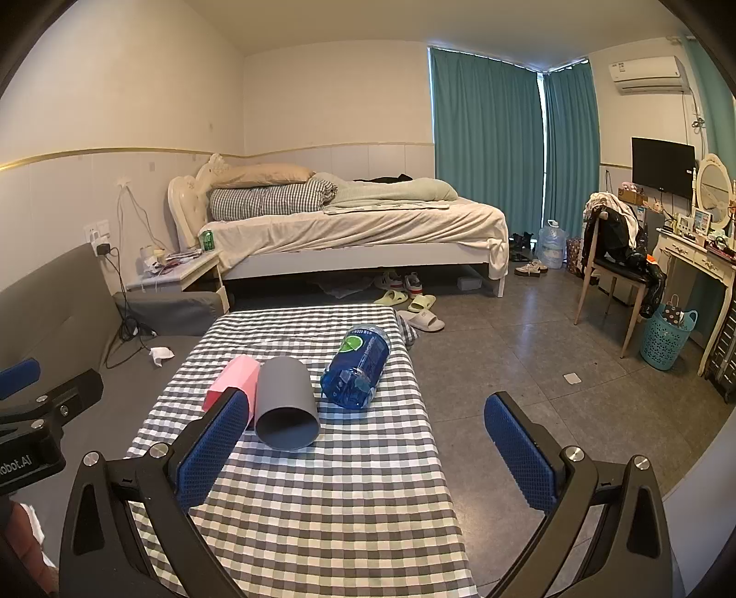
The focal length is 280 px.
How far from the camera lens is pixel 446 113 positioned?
8.495 ft

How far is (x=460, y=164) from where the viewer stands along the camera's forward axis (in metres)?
2.862

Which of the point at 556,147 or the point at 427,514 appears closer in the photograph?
the point at 427,514

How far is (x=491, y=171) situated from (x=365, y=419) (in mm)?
3471

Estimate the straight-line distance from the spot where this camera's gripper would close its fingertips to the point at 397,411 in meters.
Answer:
0.227

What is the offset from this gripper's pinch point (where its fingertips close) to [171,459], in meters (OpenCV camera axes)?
(-0.058, 0.007, -0.071)

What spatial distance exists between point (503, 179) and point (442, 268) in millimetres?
1879

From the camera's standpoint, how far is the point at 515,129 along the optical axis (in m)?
2.647

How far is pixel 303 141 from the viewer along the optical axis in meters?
2.661

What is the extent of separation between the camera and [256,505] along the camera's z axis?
215mm

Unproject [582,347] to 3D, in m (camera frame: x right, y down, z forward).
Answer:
(1.177, 0.211, 1.215)

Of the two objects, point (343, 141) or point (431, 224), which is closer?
point (431, 224)

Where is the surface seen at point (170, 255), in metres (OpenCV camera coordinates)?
(-1.179, -0.323, 1.381)

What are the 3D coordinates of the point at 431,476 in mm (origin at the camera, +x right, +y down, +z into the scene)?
(64, 170, 246)

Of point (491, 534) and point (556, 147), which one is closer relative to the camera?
point (491, 534)

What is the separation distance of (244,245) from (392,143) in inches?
82.85

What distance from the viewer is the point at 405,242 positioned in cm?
164.2

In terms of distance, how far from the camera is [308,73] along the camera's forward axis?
2301 mm

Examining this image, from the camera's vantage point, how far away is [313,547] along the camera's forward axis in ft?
0.587

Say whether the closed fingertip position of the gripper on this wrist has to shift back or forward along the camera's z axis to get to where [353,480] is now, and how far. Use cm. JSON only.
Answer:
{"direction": "forward", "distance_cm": 12.0}

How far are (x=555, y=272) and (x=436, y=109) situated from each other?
7.184 ft

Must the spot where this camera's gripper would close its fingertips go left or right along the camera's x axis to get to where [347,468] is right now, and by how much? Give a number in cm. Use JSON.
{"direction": "left", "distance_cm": 2.3}

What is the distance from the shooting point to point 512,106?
2513mm

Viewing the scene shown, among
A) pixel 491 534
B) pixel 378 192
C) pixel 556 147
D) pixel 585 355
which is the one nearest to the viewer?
pixel 491 534

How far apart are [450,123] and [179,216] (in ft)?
9.490

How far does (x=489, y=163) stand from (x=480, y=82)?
1089mm

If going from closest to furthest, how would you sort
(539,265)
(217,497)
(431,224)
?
(217,497)
(431,224)
(539,265)
